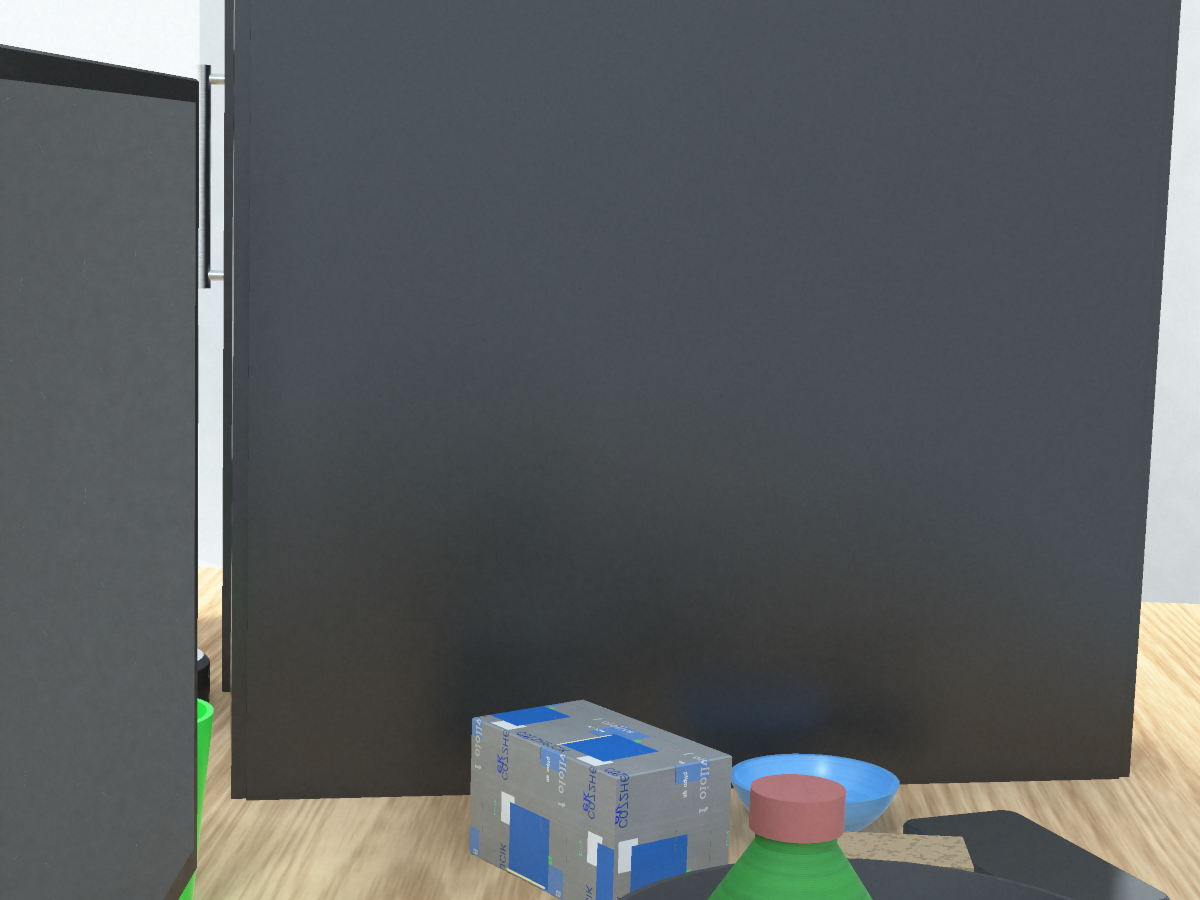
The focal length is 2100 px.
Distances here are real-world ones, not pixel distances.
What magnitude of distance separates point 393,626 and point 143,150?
50.7 centimetres

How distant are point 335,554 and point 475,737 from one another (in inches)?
5.68

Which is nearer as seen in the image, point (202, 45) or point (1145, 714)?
point (1145, 714)

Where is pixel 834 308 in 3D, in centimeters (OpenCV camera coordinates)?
(13.2, -8.0, 118.4)

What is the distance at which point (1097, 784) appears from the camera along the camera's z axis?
1.24 metres

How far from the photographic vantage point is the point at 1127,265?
1210 millimetres

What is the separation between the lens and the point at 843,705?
3.999 feet

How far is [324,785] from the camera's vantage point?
117.2cm

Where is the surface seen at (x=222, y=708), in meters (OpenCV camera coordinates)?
(-0.243, 0.167, 1.354)

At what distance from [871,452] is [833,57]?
0.22 meters

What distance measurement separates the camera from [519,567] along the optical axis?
117.4 cm

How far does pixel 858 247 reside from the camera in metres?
1.18

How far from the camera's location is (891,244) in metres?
1.18

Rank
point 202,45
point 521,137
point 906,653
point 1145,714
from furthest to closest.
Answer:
point 202,45
point 1145,714
point 906,653
point 521,137

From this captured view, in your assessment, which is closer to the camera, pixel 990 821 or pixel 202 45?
pixel 990 821

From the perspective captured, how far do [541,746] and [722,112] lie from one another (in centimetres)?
36.8

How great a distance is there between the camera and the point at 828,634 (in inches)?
47.68
